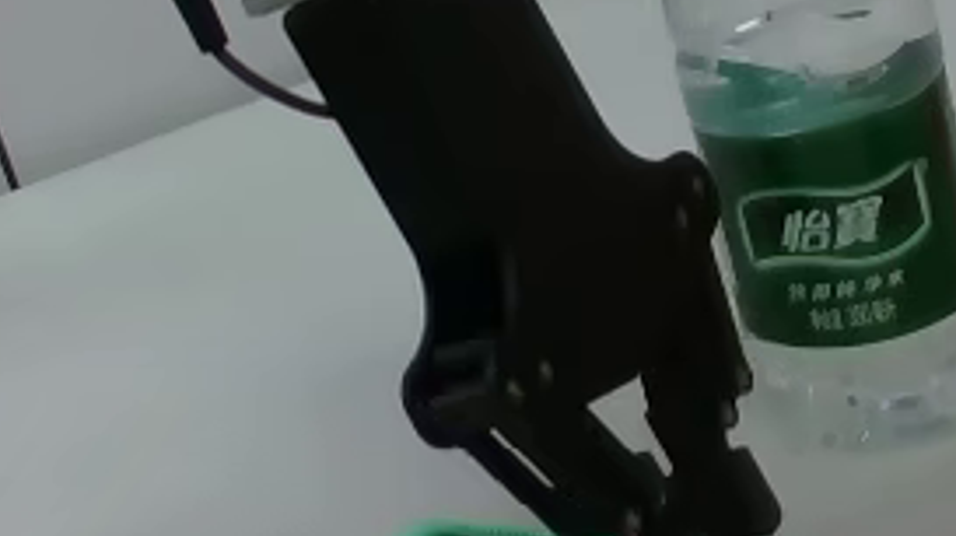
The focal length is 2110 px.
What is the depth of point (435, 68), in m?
0.386
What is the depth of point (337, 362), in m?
0.634
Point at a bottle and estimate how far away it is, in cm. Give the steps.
Pixel: (800, 5)
Edges: (680, 85), (937, 33)
Apparent span = sqrt((937 - 680)^2 + (85 - 33)^2) = 262 px
Actual span ≈ 5.8 cm
Depth = focal length * actual span / apparent span = 2110 * 5.8 / 262 = 46.7 cm
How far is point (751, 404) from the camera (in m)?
0.535
